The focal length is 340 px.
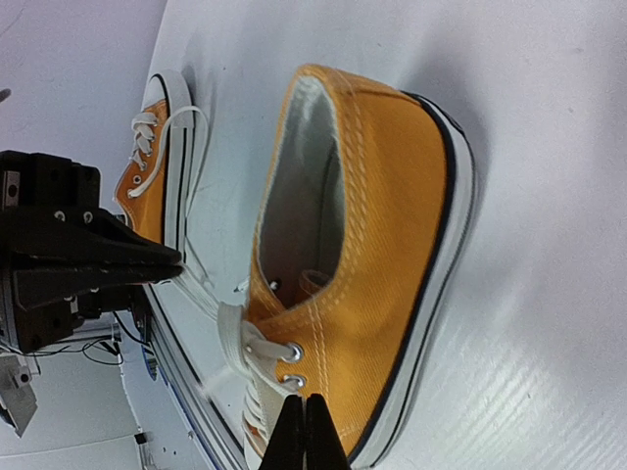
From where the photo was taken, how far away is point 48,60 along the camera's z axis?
41.1 centimetres

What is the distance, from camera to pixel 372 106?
8.9 cm

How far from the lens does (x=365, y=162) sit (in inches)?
3.62

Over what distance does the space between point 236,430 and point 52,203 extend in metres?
0.27

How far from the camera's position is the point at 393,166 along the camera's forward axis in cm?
9.4

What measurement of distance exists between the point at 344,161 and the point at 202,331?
0.980 ft

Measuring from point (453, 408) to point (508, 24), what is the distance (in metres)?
0.17

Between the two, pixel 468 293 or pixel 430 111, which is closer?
pixel 430 111

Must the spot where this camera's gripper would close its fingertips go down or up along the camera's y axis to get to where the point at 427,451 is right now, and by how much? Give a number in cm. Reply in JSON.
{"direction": "down", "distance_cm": 5.8}

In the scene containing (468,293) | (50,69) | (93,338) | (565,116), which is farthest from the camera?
(93,338)

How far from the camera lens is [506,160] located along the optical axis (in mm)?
113

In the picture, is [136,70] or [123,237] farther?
[136,70]

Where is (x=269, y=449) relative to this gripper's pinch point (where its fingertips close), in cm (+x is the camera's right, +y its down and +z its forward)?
(-1.0, -0.3, -2.9)

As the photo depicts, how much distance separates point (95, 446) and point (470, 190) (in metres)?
2.12

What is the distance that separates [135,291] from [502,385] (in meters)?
0.53

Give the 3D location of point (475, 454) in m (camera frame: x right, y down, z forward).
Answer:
(0.078, 0.101, 0.119)

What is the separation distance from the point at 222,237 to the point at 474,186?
0.22 m

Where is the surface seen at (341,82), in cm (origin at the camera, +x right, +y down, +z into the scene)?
(1.0, -4.2, 8.5)

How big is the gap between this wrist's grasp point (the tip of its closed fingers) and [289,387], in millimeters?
41

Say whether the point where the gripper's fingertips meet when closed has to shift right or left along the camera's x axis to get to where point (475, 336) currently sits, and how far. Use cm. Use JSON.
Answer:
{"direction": "right", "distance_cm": 6.8}

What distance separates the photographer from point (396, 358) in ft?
0.40

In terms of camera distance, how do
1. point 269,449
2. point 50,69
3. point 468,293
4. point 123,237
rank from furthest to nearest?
point 50,69 > point 123,237 > point 468,293 > point 269,449

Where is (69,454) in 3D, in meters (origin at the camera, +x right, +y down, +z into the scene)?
(-1.295, 1.198, 1.251)

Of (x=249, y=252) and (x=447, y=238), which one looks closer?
(x=447, y=238)

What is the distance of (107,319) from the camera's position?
0.72 metres

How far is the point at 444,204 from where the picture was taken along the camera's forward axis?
0.345 ft

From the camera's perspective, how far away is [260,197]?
0.24m
